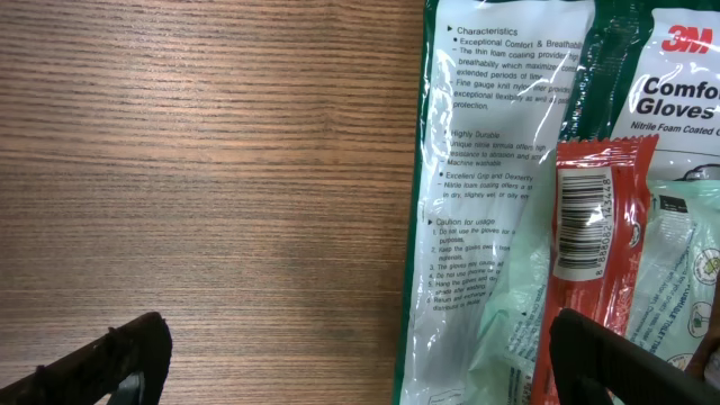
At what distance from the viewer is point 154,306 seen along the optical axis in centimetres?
15.5

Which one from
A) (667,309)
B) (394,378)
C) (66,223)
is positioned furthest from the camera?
(394,378)

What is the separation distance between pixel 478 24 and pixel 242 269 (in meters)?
0.128

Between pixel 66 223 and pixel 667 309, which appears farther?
pixel 66 223

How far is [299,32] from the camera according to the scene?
0.426 feet

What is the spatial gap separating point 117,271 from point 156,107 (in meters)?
0.071

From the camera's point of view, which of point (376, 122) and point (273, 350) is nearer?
point (376, 122)

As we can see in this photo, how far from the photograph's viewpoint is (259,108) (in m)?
0.136

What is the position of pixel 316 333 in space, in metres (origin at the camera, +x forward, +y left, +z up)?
(0.161, 0.020, -0.057)

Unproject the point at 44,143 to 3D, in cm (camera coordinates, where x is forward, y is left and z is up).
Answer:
(13.6, 11.9, 2.3)

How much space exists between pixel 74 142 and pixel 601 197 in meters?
0.178

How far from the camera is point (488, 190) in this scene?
0.441 feet

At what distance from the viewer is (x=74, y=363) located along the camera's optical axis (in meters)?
0.066

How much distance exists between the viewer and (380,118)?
0.138m

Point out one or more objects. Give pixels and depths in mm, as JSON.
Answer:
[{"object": "red sachet", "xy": [596, 236], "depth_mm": 99}]

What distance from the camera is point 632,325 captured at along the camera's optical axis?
4.90 inches

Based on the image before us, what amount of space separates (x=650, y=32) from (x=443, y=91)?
2.75 inches

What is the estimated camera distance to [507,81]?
124 mm
